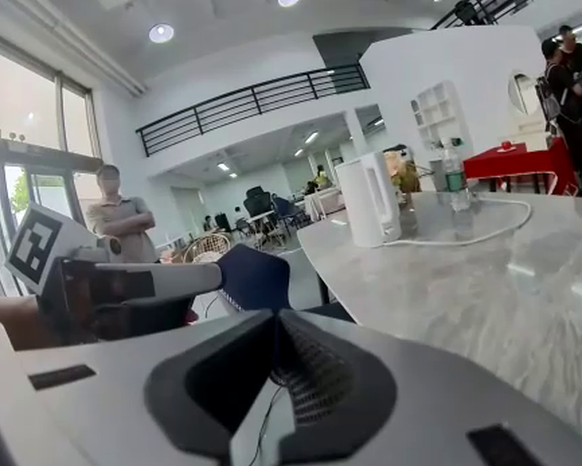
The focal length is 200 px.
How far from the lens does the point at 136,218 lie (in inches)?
44.68

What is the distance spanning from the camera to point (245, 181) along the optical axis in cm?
597.7

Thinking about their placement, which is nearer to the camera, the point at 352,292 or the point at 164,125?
the point at 352,292

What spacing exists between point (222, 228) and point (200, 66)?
177.55 inches

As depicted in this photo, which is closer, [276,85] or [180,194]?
[276,85]

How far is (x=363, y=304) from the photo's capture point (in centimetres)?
34.6

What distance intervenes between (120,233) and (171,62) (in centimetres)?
499.4

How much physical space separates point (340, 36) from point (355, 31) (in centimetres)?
47.6

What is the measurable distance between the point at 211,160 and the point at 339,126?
358.8cm

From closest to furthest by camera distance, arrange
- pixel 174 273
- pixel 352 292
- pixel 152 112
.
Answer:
pixel 174 273 → pixel 352 292 → pixel 152 112

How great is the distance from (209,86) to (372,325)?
5443mm

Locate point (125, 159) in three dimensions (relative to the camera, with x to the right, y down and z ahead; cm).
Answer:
(-345.0, -147.7, 327.4)

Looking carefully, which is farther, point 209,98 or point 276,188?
point 276,188

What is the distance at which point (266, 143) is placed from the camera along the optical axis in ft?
15.75

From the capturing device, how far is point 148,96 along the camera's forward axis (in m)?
3.66

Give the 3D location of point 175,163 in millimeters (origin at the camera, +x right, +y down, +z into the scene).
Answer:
(-2717, -1609, 4136)

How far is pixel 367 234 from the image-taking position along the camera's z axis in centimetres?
55.3

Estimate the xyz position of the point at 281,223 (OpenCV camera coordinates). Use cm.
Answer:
(-17.9, -17.9, 388.7)

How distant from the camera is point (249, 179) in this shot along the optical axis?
19.570 ft

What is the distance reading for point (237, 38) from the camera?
10.994 feet

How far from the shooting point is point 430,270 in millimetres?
355

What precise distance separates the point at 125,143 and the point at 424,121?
6.17 m

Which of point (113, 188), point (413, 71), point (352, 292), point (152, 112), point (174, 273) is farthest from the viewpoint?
point (152, 112)
